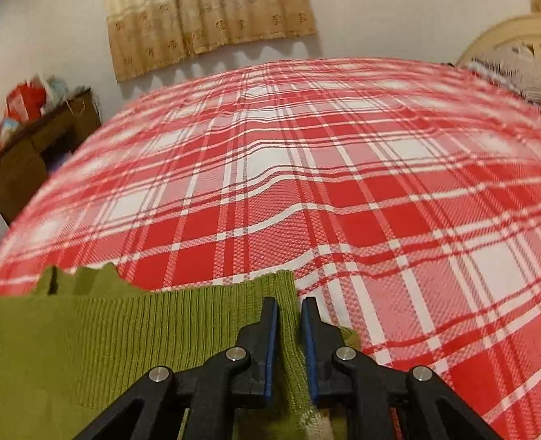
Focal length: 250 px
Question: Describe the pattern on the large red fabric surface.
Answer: It has white stripes along with thin wavy white lines on a red background.

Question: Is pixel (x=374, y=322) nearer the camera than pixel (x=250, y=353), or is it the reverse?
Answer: pixel (x=250, y=353)

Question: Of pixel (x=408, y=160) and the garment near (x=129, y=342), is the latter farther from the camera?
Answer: no

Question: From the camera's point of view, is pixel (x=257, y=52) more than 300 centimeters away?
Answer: no

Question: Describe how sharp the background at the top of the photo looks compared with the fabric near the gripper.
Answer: The background is blurrier.

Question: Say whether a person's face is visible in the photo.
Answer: No, no face is visible.

